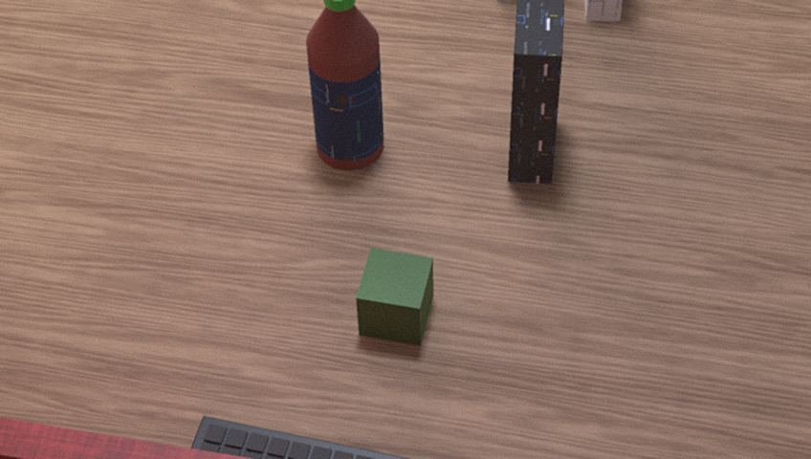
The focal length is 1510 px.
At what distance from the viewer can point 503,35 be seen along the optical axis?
163.5 centimetres

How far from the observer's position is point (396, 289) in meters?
1.352

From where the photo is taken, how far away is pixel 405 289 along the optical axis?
4.435 feet

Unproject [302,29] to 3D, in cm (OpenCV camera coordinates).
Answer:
(-11.2, -21.8, 164.8)

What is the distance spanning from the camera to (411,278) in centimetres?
135.9

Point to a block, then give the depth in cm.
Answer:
(395, 296), 134.7 cm

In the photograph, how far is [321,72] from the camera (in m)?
1.418

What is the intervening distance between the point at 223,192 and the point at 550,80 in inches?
13.76

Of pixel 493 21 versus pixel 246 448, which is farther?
pixel 493 21

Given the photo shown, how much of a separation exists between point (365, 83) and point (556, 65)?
184 millimetres

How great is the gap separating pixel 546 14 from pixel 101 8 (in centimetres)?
54.6

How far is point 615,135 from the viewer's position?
1.541 metres

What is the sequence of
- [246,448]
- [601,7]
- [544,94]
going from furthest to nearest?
1. [601,7]
2. [544,94]
3. [246,448]

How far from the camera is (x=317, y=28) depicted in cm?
140.5

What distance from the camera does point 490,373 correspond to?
136.3cm

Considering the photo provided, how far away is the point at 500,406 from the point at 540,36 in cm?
33.7

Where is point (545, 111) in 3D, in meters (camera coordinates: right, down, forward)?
(0.132, -0.111, 1.420)
